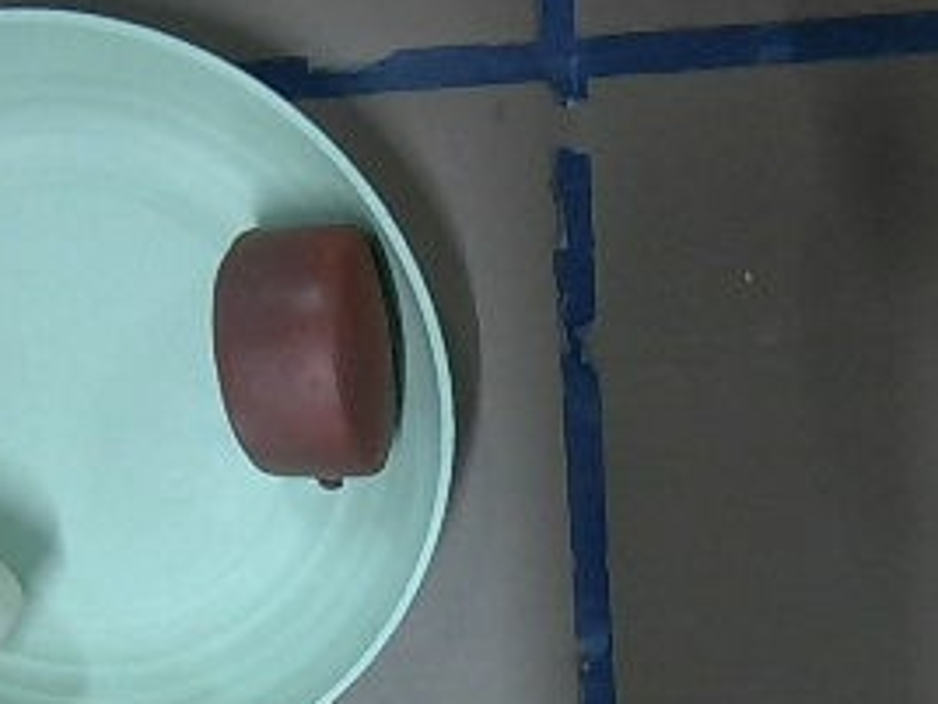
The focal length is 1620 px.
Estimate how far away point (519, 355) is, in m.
0.42
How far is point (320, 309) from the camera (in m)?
0.37
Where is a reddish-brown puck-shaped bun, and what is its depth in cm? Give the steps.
Position in the image: (302, 316)
Endpoints: (298, 230), (310, 475)
Size in pixels = √((310 − 298)² + (475 − 230)²) = 245 px
Actual size ≈ 5.8 cm
Distance from the camera = focal length × actual size / size in pixels = 1620 × 5.8 / 245 = 38.4 cm
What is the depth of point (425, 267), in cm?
41.6
